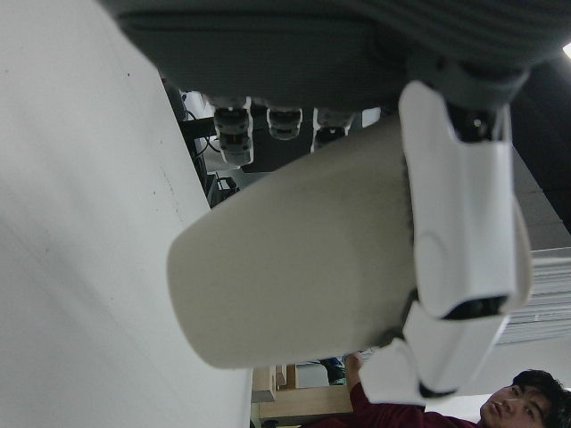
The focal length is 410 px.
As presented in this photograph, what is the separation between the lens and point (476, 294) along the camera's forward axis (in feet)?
0.249

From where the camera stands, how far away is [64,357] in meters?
0.351

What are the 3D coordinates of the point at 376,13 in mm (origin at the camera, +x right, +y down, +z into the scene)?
(14, -31, 65)

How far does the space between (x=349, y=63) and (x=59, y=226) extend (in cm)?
35.4

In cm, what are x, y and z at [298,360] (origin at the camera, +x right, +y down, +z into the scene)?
(0.3, 4.4, 12.3)

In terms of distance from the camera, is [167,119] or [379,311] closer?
[379,311]

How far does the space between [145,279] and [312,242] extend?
0.453 metres

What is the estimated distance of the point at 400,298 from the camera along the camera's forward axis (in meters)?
0.106

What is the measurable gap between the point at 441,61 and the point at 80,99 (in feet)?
1.390

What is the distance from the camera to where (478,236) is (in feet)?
0.243

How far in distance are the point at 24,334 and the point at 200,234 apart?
0.854ft

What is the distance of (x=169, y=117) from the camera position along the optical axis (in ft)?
2.153

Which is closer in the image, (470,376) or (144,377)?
(470,376)

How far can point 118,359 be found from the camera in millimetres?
434

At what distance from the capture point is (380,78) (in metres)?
0.086

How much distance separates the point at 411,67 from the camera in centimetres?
7.7

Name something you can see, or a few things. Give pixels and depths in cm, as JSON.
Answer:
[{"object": "beige cup", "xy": [294, 268], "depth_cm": 11.2}]

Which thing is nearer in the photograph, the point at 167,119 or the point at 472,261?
the point at 472,261
